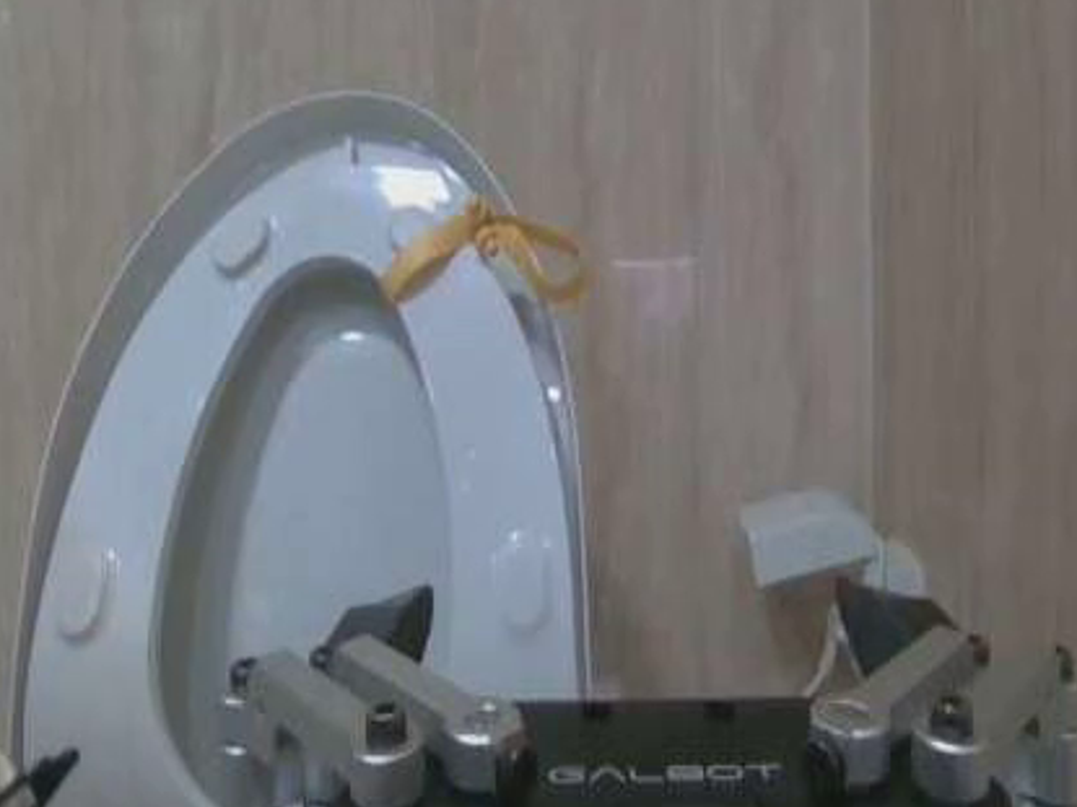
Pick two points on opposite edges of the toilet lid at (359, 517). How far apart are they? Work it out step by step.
Real span ≈ 39.0 cm
Edge pixels: (35, 517), (580, 517)
Span in pixels = 580 - 35 = 545 px
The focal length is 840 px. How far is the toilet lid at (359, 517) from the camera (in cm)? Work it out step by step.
Depth = focal length * real span / span in pixels = 840 * 39.0 / 545 = 60.1 cm
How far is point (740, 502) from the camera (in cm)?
90.6
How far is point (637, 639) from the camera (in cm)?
90.1
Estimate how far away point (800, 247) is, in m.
0.909
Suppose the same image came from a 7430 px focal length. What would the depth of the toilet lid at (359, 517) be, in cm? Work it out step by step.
Depth = focal length * real span / span in pixels = 7430 * 39.0 / 545 = 531.7 cm
